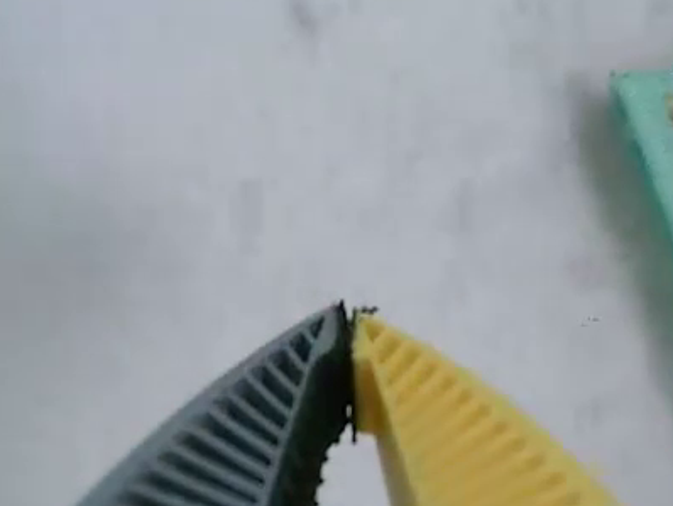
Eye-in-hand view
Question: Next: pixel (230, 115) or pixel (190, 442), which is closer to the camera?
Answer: Pixel (190, 442).

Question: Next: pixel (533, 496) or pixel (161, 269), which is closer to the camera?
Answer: Pixel (533, 496).

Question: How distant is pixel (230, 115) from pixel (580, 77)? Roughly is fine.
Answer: Approx. 112 millimeters.

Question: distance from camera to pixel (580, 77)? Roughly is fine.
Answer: Approx. 227 millimeters.

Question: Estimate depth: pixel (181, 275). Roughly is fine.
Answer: Approx. 250 millimeters.

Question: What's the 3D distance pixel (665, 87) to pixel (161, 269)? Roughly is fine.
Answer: Approx. 168 millimeters.

